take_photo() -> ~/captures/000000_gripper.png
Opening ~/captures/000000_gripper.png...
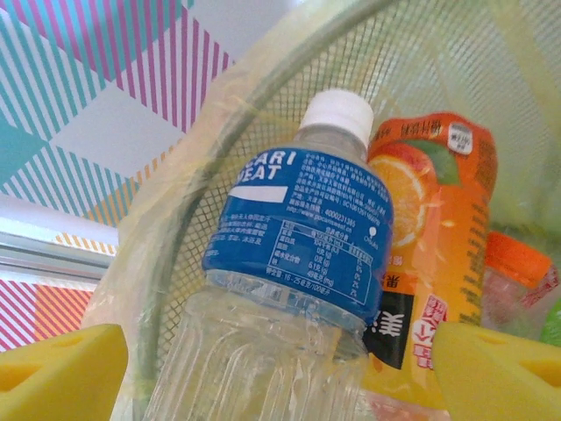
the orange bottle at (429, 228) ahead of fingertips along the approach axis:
5.3 cm.
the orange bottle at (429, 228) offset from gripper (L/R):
6.2 cm right.
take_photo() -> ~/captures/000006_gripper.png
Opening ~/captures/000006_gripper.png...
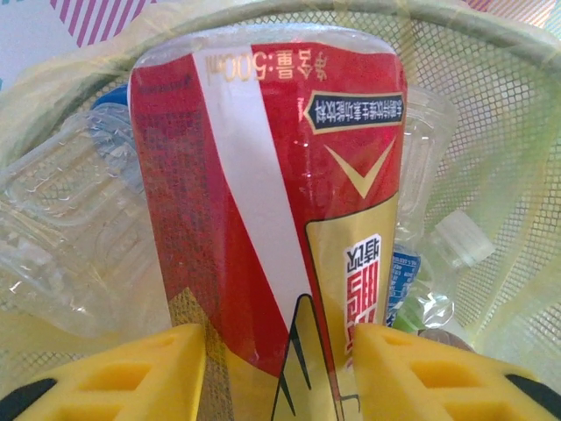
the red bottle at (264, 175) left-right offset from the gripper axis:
0.3 cm left.
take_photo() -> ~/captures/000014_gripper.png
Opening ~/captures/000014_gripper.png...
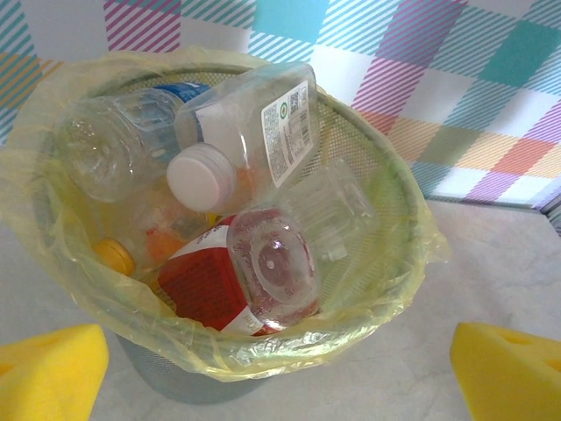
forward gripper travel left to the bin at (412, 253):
12.0 cm.
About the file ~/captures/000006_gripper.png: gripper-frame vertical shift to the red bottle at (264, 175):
4.6 cm up.
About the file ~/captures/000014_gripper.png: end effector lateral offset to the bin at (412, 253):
8.8 cm right.
